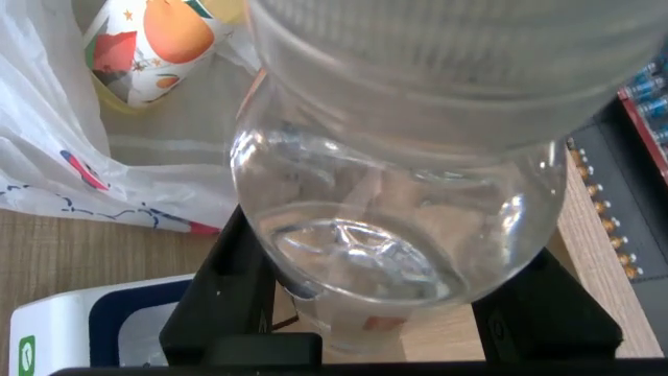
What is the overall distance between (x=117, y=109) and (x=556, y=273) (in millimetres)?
291

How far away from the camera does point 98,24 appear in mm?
220

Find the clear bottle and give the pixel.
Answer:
(396,209)

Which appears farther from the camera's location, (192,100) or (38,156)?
(192,100)

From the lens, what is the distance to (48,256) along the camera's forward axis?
0.641 feet

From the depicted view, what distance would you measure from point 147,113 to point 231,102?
0.314ft

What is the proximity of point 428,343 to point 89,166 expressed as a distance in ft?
1.298

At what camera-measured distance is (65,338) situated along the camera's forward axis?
0.149 metres

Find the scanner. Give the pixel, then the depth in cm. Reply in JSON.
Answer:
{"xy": [100, 329], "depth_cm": 15.5}

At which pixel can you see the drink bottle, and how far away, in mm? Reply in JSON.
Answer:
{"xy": [156, 43], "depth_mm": 214}

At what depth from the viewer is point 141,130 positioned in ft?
0.874

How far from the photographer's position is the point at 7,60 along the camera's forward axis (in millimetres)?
163

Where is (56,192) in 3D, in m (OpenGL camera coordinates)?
(-0.155, -0.004, -0.187)

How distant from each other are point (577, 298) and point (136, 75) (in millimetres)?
267

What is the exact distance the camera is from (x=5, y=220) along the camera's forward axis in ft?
0.612

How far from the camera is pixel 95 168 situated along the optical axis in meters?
0.187

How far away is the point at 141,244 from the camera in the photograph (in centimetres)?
23.8

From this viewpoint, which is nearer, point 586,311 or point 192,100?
point 586,311

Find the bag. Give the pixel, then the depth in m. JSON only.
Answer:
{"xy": [93, 156], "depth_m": 0.183}

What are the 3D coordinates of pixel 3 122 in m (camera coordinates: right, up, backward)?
(-0.173, 0.033, -0.176)

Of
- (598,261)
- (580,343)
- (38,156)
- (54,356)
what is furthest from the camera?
(598,261)
